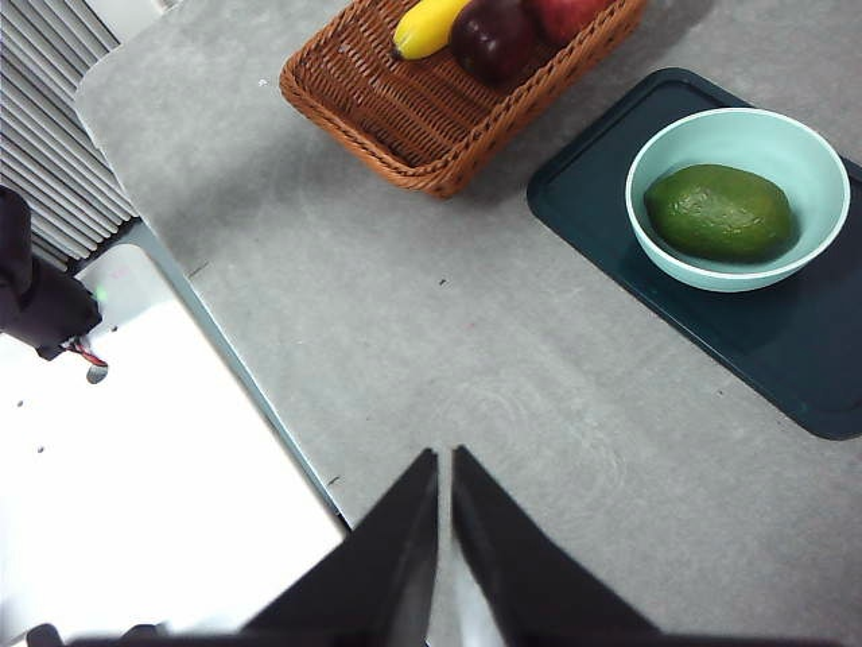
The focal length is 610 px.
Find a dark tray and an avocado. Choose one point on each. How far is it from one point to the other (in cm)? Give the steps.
Dark tray: pixel (795, 359), depth ≈ 36.2 cm
Avocado: pixel (721, 210), depth ≈ 35.9 cm
Offset in the image plane ≈ 9.9 cm
Depth offset = 36.2 − 35.9 = 0.3 cm
Distance = √(offset in the image plane² + depth offset²) = √(9.9² + 0.3²) = 9.9 cm
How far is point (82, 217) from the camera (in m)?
1.573
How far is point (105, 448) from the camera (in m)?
0.454
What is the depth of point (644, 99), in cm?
46.9
